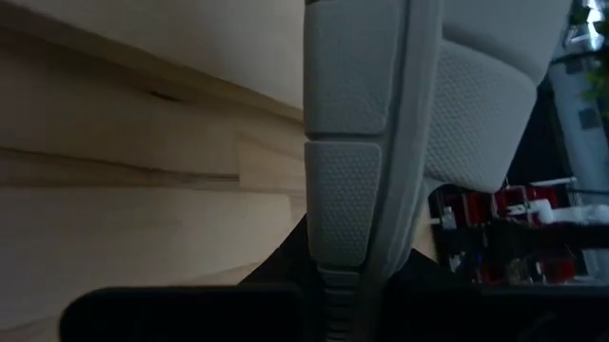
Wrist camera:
(1) Please tell me the depth of the surface at (414, 262) as seen from the camera. In mm, please.
Solution: around 67 millimeters
(2) Estimate the real-world distance between the surface at (414, 262) and the surface at (534, 242). In mm, please.
Solution: around 658 millimeters
(3) I want to know how far the surface at (210, 22) is from the surface at (317, 74). In mm, please.
Solution: around 131 millimeters
(4) What distance separates the surface at (46, 210) from the surface at (29, 29) in mm?
Solution: around 64 millimeters
(5) Range to the surface at (317, 74) in mm?
Solution: around 51 millimeters
